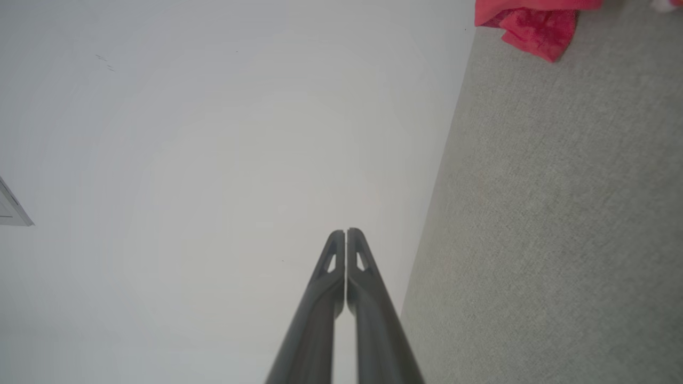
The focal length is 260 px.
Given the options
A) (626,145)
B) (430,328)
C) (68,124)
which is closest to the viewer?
(626,145)

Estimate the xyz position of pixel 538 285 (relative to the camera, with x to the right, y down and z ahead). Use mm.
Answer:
(142, 66, 183)

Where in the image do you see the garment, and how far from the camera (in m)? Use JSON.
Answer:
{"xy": [533, 26], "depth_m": 0.169}

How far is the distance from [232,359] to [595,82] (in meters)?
1.083

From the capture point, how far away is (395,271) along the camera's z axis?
0.714m

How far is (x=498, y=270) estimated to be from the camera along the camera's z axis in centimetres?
22.9

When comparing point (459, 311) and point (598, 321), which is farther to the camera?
point (459, 311)

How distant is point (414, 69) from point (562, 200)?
0.429 meters

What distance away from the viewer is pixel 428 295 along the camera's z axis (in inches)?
16.13

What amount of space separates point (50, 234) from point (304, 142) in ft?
2.148

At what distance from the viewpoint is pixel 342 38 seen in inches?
19.36

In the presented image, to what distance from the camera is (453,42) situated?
489mm

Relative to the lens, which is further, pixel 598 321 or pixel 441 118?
pixel 441 118

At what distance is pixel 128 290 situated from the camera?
0.705 m

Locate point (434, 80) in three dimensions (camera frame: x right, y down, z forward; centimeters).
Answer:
(19.2, -22.3, 52.4)

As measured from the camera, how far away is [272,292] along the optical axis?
757mm

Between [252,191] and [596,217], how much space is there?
581 millimetres

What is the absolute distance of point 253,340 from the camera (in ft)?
2.774
